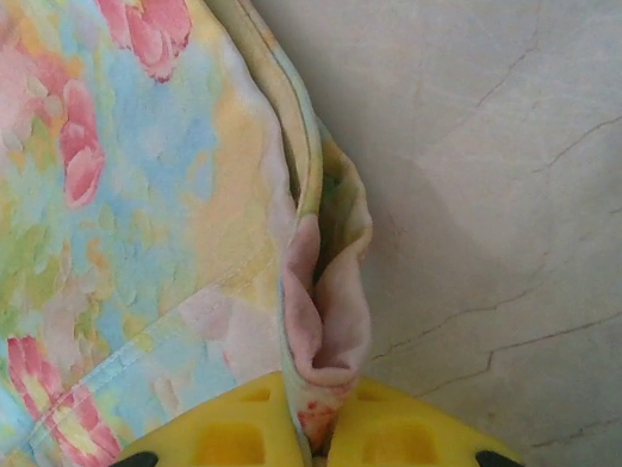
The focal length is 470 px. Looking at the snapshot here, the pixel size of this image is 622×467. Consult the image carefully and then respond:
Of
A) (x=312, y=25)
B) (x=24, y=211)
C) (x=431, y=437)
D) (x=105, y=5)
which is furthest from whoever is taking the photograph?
(x=24, y=211)

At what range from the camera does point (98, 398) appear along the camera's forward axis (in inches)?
6.40

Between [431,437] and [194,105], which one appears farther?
[194,105]

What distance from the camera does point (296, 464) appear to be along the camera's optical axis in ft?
0.200

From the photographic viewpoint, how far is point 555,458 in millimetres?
81

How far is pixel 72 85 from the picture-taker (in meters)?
0.151

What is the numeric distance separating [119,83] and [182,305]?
0.068m

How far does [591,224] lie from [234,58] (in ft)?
0.268

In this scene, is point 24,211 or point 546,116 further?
point 24,211

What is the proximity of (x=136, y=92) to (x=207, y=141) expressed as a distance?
32 mm

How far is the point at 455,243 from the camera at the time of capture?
8.7 cm

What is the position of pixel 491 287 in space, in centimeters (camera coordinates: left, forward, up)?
(-3.2, 8.4, -1.0)

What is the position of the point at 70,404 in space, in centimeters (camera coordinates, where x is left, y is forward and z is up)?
(9.0, 17.4, -6.4)

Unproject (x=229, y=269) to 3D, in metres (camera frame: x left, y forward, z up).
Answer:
(0.021, 0.120, -0.009)

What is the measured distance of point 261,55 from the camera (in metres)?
0.105

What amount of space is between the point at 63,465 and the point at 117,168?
12.5cm

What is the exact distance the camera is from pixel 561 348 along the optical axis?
79 mm

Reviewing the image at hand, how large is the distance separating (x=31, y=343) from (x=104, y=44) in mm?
125

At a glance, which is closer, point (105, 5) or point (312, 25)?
point (312, 25)

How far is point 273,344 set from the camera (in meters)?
0.115

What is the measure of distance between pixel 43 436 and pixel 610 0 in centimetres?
23.0

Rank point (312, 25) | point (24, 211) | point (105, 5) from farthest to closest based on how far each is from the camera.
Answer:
1. point (24, 211)
2. point (105, 5)
3. point (312, 25)

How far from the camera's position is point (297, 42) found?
10.4 cm
